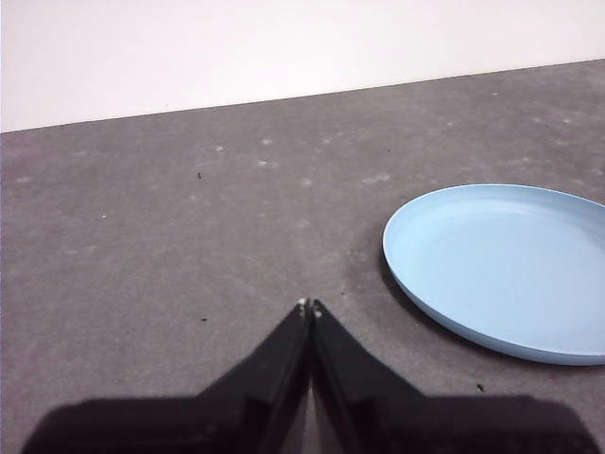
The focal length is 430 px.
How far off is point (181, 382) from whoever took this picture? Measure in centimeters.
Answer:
25.9
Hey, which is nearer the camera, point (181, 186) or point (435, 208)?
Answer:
point (435, 208)
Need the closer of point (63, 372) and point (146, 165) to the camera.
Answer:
point (63, 372)
